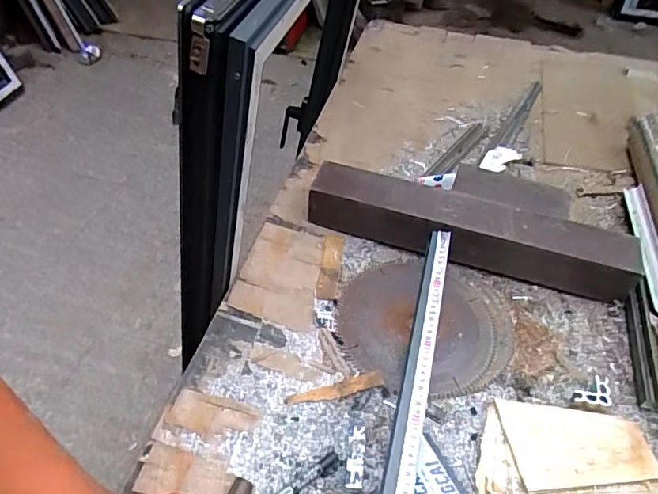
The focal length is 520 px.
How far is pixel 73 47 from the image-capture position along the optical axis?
2422 millimetres

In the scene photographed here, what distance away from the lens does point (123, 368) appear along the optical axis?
57.15 inches

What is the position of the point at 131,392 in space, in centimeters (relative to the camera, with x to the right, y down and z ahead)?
(-53.7, 39.5, 142.4)

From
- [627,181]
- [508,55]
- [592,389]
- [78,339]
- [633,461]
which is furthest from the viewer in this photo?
[78,339]

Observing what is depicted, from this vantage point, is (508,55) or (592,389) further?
(508,55)

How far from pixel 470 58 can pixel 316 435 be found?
0.997 metres

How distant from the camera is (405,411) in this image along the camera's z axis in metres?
0.583

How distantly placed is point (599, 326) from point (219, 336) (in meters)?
0.580

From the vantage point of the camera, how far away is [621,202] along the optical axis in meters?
0.985

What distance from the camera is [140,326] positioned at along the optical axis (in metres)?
1.522

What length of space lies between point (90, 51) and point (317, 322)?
2.184 metres

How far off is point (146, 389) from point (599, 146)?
4.151 feet

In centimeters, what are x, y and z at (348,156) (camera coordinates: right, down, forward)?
(3.8, -17.9, 103.6)

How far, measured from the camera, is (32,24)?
242.3 cm

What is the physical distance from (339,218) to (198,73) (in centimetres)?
41.9

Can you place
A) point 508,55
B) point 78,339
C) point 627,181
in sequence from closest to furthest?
point 627,181
point 508,55
point 78,339

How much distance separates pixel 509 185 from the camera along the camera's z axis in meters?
0.900

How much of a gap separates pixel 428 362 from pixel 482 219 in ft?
1.003

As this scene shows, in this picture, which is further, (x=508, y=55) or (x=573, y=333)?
(x=508, y=55)

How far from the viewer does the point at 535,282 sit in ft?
2.806

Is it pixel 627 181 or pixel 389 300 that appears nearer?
pixel 389 300

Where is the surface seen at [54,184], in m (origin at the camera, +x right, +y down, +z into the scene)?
(-1.013, -0.230, 1.934)

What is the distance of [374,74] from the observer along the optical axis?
121.6 centimetres
